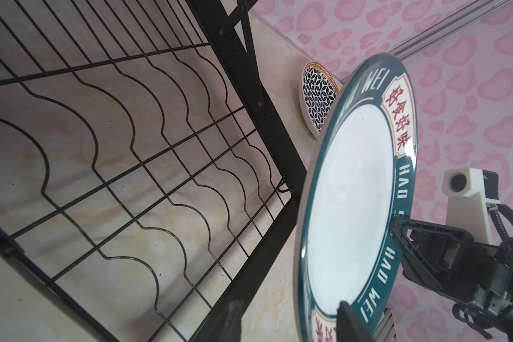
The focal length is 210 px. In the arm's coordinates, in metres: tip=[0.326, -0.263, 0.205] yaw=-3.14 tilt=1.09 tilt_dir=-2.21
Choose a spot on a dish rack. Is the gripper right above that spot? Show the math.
Dish rack: at (145, 224)
Spot straight below the gripper: (146, 287)
Gap right in the image ~ -0.014 m
Gap up in the image ~ 0.057 m
Image right, in the arm's axes = (cos(yaw), sin(yaw)) = (cos(-3.14), sin(-3.14)) = (-1.000, -0.002)
Image up, in the arm's axes = (-sin(yaw), cos(yaw)) = (0.002, -1.000)
Move = gap right * image right + gap up * image up = -0.014 * (-1.000, -0.002) + 0.057 * (0.002, -1.000) = (0.014, -0.057) m
Goal = tip + move = (0.326, -0.263) + (0.014, -0.057) = (0.340, -0.320) m
Distance to move = sqrt(0.014**2 + (-0.057)**2) = 0.059 m
Lined up (within 0.02 m)? 0.059 >= 0.02, so no
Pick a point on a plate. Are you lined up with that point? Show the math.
Plate: at (360, 178)
Spot straight below the gripper: (146, 287)
Gap right in the image ~ 0.081 m
Gap up in the image ~ 0.082 m
Image right, in the arm's axes = (cos(yaw), sin(yaw)) = (cos(-3.14), sin(-3.14)) = (-1.000, -0.002)
Image up, in the arm's axes = (-sin(yaw), cos(yaw)) = (0.002, -1.000)
Move = gap right * image right + gap up * image up = 0.081 * (-1.000, -0.002) + 0.082 * (0.002, -1.000) = (-0.081, -0.082) m
Goal = tip + move = (0.326, -0.263) + (-0.081, -0.082) = (0.245, -0.345) m
Distance to move = sqrt((-0.081)**2 + (-0.082)**2) = 0.115 m
Lined up (within 0.02 m)? 0.115 >= 0.02, so no
